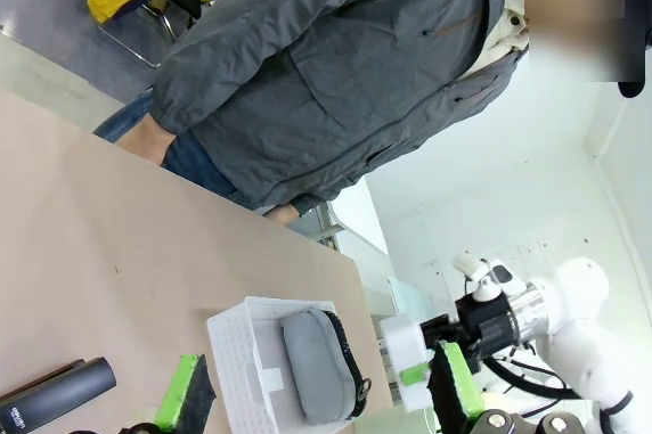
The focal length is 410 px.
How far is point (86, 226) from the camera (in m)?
0.410
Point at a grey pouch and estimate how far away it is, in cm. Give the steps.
Location: (312, 351)
Endpoints: (292, 374), (354, 357)
Size in pixels = √((354 - 292)² + (374 - 357)²) = 64 px
Actual size ≈ 10.5 cm
Depth = focal length × actual size / size in pixels = 410 × 10.5 / 64 = 67.3 cm
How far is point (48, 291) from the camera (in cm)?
34.0
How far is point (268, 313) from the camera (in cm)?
62.3
